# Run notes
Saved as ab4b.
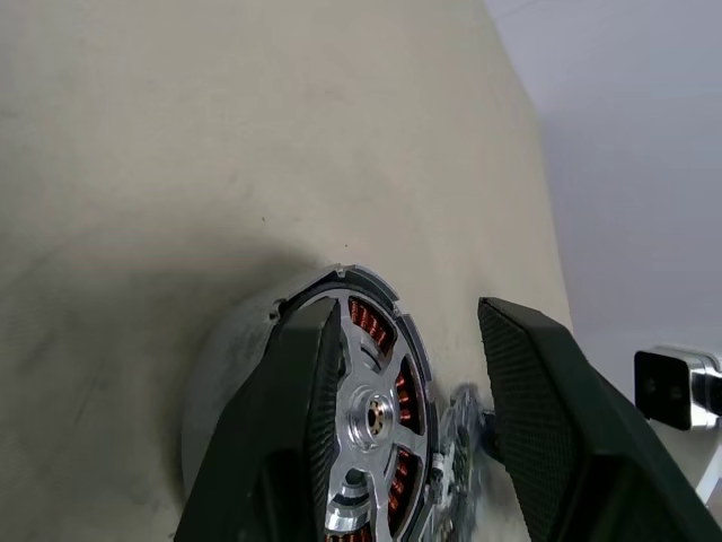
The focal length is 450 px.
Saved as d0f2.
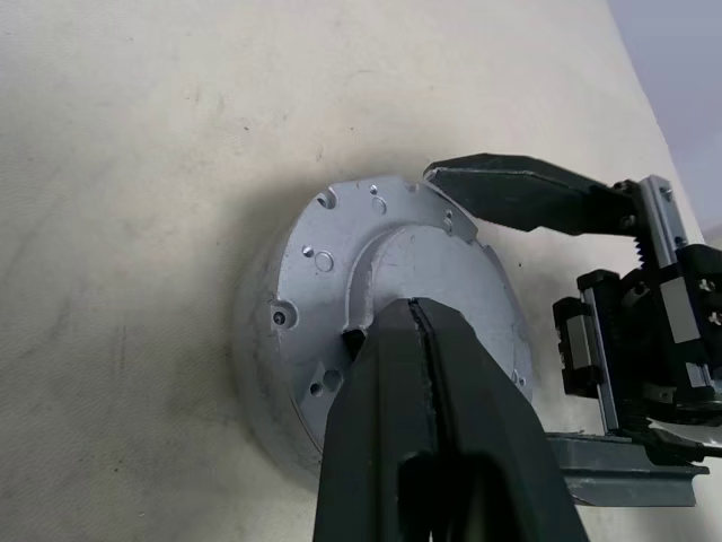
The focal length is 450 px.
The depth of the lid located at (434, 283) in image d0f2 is 12.3 centimetres.
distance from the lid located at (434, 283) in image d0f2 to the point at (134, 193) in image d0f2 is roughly 8.0 centimetres
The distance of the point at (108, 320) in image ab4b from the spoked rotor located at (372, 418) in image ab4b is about 7.7 centimetres.
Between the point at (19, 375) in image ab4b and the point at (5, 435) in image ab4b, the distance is 1.2 centimetres.
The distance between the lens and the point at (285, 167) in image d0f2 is 13.6 centimetres.
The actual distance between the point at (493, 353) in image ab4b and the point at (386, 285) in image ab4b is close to 7.6 centimetres.
